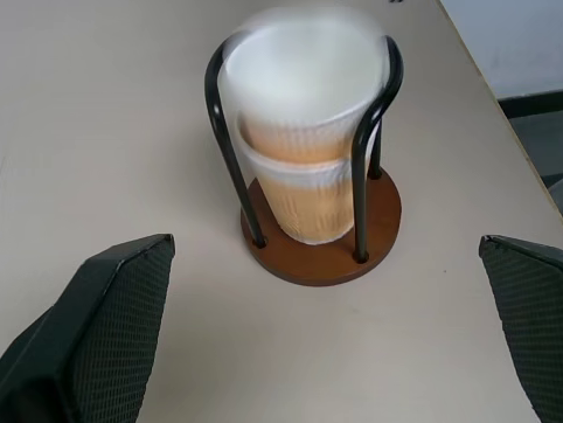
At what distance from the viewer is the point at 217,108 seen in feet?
0.692

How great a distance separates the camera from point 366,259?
0.279 metres

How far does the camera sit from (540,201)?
0.979 ft

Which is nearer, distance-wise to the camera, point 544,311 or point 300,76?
point 544,311

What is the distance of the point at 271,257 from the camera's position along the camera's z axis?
29.1 centimetres

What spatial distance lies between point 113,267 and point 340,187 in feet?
0.552

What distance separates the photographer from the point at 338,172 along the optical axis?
21.8cm

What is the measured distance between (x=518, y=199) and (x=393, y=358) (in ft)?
0.448

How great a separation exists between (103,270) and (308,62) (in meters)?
0.168

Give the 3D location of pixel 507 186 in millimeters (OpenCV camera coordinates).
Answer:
(151, -17, 307)

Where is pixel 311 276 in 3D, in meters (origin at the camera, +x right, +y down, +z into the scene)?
(0.018, 0.039, 0.280)

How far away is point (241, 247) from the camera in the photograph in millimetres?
303

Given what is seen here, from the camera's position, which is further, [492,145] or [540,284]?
[492,145]

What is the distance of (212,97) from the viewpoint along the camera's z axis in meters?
0.210

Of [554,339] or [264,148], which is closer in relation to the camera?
[554,339]

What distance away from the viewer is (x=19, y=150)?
0.377 meters

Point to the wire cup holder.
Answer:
(377, 230)
